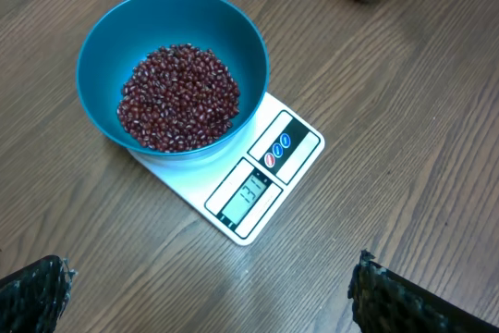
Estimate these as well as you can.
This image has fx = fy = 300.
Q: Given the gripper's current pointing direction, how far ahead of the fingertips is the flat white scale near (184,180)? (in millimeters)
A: Around 201 mm.
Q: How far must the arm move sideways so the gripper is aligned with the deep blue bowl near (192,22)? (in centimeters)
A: 2 cm left.
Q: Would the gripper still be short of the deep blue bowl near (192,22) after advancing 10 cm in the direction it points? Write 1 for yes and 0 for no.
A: 1
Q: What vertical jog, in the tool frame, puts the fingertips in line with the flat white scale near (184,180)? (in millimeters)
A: 76 mm down.
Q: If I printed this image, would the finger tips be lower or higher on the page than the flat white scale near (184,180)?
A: Lower.
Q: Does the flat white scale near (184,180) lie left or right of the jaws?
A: Left.
